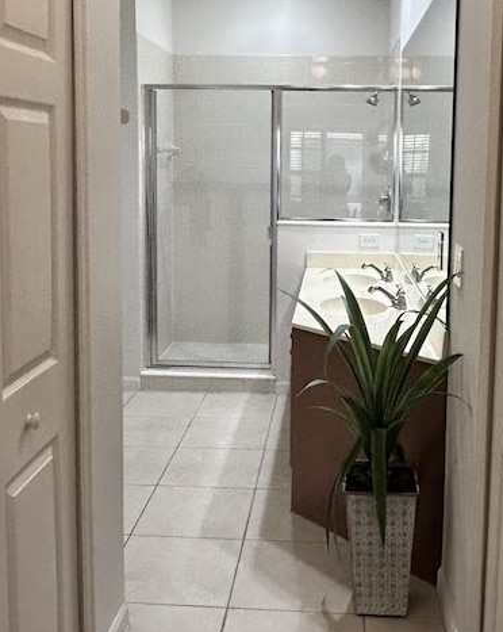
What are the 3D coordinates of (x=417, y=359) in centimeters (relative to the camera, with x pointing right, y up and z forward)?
(54, -14, 268)

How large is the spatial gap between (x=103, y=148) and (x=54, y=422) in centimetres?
73

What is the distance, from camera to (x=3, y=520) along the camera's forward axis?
1691 millimetres

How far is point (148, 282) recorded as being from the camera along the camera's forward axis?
5211mm

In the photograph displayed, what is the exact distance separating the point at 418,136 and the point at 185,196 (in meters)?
1.97

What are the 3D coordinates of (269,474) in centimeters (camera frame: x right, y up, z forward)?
(9, -72, 383)

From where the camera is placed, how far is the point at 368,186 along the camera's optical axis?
201 inches

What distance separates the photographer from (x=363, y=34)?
5.49 m

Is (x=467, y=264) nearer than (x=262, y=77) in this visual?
Yes

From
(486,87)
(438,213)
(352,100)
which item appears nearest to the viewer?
(486,87)

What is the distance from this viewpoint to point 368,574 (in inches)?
104

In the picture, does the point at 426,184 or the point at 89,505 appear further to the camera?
the point at 426,184

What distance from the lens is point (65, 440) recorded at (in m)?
2.04

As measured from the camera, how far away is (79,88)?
1.96m

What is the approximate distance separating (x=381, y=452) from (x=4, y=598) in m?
1.20

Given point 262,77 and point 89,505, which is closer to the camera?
point 89,505

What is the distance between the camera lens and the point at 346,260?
16.3ft

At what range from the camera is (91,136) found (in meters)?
2.06

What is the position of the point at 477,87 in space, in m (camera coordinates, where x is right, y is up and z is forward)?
(0.60, 0.61, 2.14)

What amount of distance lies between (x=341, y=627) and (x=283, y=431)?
1.83 m

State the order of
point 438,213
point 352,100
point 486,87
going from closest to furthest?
point 486,87, point 438,213, point 352,100

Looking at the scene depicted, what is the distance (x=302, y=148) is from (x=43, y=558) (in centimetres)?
368

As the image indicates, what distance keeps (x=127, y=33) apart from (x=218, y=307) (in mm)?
1783
